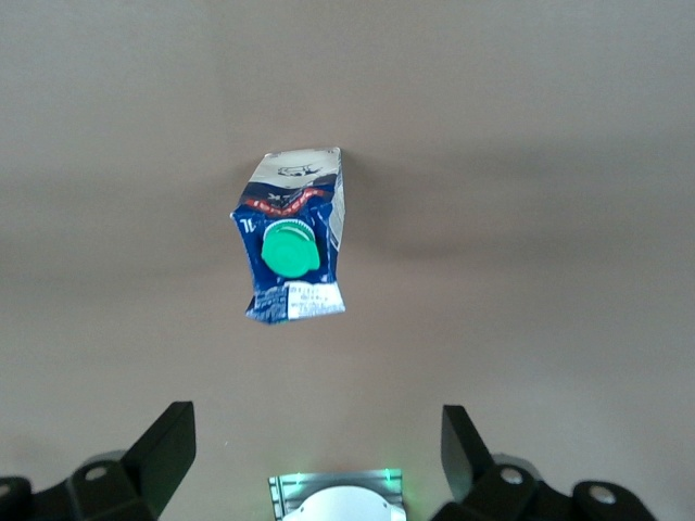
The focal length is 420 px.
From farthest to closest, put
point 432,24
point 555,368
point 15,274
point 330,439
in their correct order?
point 330,439 > point 555,368 > point 15,274 > point 432,24

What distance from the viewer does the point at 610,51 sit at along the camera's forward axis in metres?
0.383

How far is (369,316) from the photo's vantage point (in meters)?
0.496

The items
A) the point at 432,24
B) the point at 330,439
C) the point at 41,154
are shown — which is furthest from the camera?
the point at 330,439

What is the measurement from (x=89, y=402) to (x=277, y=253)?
17.90 inches

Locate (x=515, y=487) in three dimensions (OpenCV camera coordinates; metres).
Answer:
(0.040, 0.054, 0.100)

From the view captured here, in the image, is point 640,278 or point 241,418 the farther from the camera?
point 241,418

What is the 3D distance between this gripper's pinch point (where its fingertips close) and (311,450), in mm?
474

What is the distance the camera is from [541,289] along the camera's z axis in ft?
1.600

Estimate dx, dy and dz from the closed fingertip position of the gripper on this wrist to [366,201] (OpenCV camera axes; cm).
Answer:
(2.8, -12.3, 27.2)

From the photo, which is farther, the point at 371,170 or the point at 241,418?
the point at 241,418

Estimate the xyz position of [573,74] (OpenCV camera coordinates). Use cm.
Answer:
(21.0, -17.6, 39.0)

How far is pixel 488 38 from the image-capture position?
0.375 meters

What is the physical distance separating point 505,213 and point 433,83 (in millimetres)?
155

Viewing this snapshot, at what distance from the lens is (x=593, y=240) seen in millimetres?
463

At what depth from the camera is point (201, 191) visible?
0.427 m

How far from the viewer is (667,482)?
64.1 centimetres

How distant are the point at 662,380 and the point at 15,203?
798 millimetres

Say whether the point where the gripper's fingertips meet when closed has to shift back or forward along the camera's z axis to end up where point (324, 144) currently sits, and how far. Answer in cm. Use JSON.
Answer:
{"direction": "forward", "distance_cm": 24.8}

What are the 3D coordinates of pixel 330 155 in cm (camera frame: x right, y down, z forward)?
(-1.8, -9.6, 37.7)

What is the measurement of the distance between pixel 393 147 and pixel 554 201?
18.2 centimetres

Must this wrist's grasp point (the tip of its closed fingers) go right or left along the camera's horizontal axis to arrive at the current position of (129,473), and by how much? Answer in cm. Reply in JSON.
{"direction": "left", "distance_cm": 4.9}

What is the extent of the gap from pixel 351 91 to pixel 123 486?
0.363 meters

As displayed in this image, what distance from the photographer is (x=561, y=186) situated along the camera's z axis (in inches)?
17.15

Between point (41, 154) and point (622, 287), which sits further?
point (622, 287)

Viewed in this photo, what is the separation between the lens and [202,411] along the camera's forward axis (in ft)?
1.810

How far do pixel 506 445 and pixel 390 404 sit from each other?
0.190 metres
